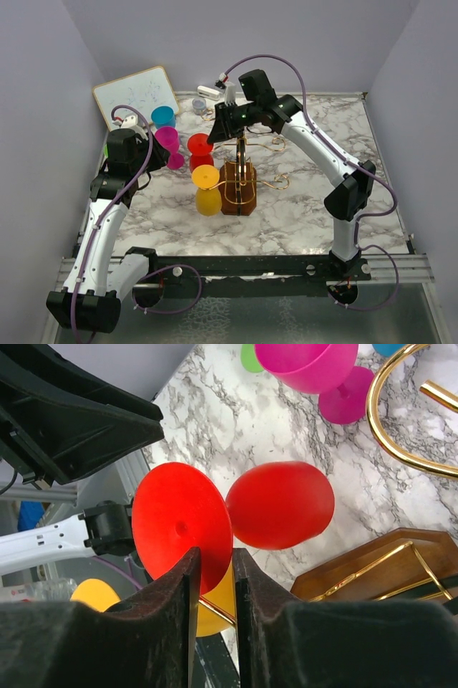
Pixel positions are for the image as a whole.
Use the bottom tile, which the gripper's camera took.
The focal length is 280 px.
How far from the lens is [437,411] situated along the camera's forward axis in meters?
0.311

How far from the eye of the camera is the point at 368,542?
1.140ft

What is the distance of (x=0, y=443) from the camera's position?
17.8 cm

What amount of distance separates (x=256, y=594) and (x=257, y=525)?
12.0 centimetres

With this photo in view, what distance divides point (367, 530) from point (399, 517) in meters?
0.039

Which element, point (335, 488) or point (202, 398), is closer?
point (335, 488)

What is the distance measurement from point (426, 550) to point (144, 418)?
0.314 m

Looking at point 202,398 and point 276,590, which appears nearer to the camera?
point 276,590

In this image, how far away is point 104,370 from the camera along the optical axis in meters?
0.538

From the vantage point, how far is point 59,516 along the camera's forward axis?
0.843 metres

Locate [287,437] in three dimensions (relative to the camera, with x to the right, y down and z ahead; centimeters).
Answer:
(8.5, -11.8, 41.5)

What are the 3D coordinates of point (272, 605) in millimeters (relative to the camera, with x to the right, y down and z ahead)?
(11, 23, 74)

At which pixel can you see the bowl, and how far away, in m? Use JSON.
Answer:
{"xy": [280, 505], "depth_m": 0.202}

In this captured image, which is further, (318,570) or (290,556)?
(290,556)

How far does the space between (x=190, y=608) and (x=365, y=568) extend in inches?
12.01

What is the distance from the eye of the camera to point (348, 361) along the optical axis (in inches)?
9.85

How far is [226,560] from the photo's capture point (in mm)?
139

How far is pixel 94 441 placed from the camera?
0.669 feet
